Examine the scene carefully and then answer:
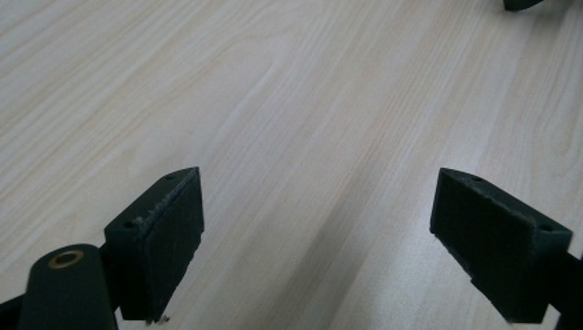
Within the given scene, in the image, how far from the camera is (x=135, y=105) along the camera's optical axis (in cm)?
15.8

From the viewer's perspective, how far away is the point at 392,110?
0.165 meters

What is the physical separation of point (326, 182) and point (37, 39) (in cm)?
18.4

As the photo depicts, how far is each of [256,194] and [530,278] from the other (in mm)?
106

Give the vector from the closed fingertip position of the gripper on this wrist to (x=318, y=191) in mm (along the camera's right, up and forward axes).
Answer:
(3, -6, 32)

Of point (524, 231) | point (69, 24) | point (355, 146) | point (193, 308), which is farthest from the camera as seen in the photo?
point (69, 24)

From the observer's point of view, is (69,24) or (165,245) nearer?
(165,245)

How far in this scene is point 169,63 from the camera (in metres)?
0.168

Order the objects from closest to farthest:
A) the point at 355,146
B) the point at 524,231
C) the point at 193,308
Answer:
the point at 524,231 < the point at 193,308 < the point at 355,146

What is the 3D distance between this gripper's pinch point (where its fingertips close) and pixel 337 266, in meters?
0.045

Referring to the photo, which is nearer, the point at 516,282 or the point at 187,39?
the point at 516,282

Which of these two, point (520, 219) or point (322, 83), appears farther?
point (322, 83)

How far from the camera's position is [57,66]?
0.165 meters

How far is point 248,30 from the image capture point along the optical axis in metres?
0.180

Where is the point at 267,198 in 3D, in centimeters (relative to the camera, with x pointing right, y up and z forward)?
(-1.2, -1.6, 14.4)

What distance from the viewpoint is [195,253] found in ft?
0.437

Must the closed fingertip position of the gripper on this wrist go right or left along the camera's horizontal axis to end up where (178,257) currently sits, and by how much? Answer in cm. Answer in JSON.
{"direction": "left", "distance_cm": 3.9}

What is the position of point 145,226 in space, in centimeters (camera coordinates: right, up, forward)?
(-3.2, -1.3, 6.4)

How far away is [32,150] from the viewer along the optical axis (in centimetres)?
14.7

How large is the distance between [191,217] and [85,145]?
0.100 meters

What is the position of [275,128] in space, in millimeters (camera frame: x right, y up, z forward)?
(-8, 19, 157)

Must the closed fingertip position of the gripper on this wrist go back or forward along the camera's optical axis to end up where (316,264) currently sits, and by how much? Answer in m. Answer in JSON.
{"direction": "forward", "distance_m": 0.020}

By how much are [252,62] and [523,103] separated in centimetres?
15.8

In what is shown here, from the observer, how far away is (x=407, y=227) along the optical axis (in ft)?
0.465

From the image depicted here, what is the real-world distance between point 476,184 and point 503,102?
0.123 metres

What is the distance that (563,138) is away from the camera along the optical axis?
163mm
